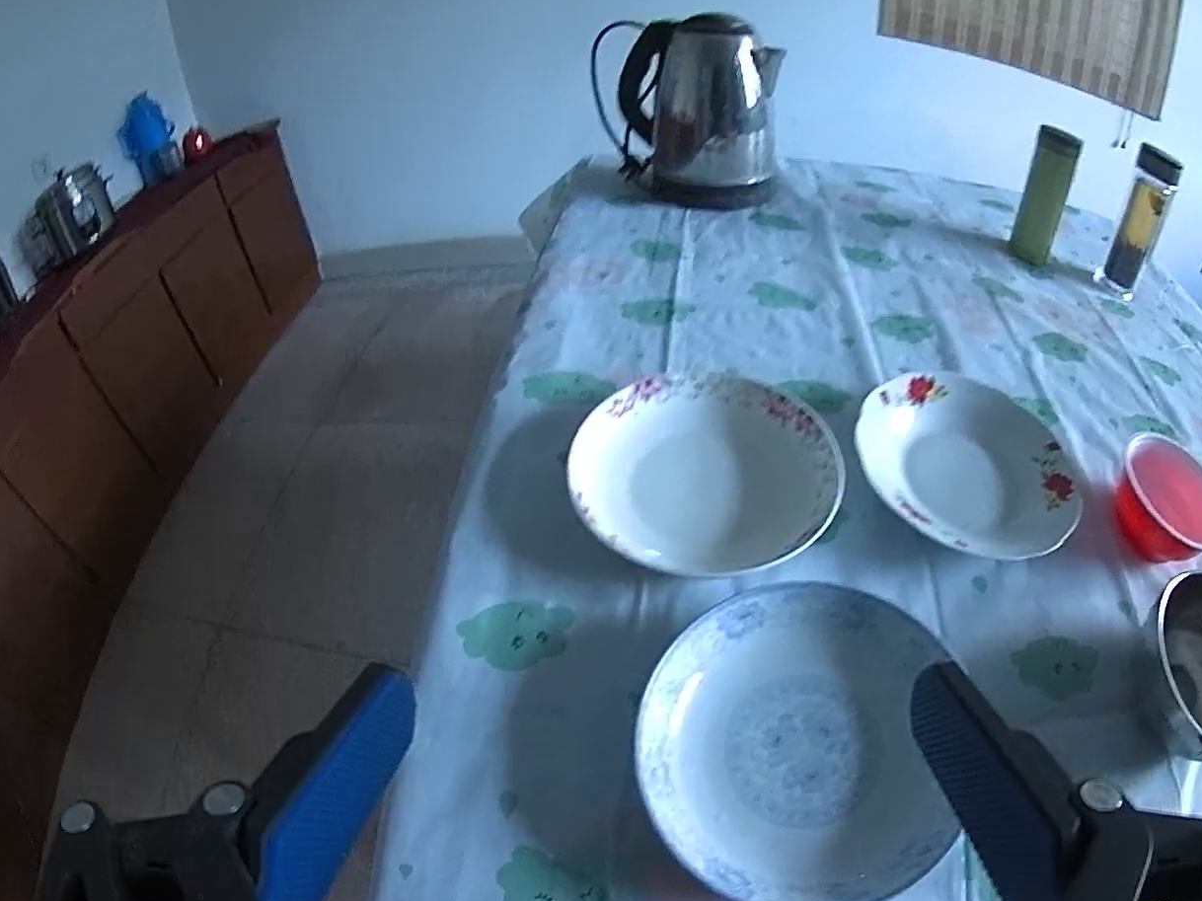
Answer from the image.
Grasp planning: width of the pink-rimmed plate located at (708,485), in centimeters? ~17.6 cm
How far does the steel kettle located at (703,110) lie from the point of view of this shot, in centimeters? ~60.9 cm
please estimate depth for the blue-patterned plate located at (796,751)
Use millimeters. ~284 mm
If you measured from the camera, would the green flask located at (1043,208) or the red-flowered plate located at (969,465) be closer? the red-flowered plate
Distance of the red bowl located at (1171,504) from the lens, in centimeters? ~37.2 cm
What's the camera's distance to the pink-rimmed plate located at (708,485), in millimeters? ~401 mm
